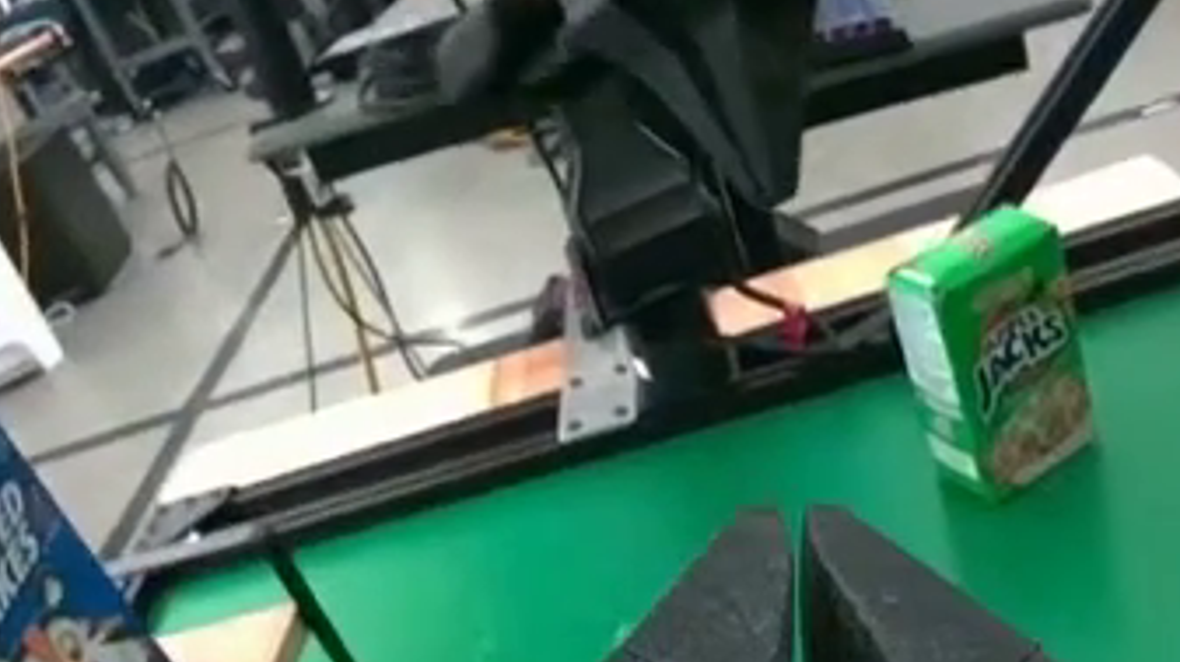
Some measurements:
For the green box near 978,292, the width is 8.5 cm.
Measured end to end, the green box near 978,292 is approximately 12.8 cm.
